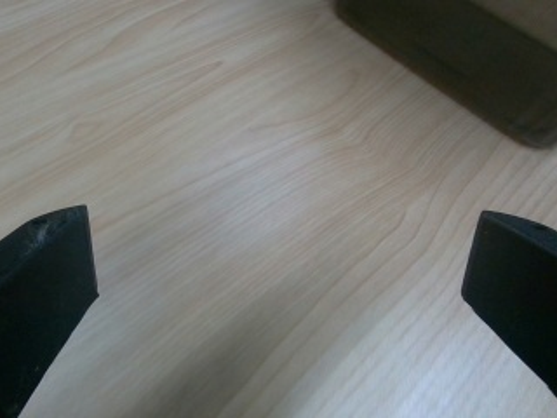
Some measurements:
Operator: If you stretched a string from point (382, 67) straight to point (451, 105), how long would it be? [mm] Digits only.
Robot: 55
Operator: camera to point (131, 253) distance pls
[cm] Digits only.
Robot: 17.6
